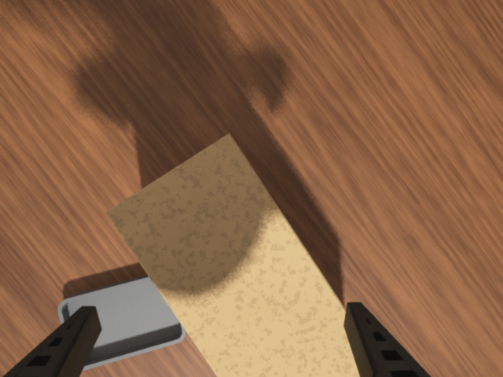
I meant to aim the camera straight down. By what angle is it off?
7 degrees
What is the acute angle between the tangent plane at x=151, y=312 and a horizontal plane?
0 degrees
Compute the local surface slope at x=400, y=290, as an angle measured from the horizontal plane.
0 degrees
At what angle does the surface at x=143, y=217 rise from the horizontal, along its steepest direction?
0 degrees
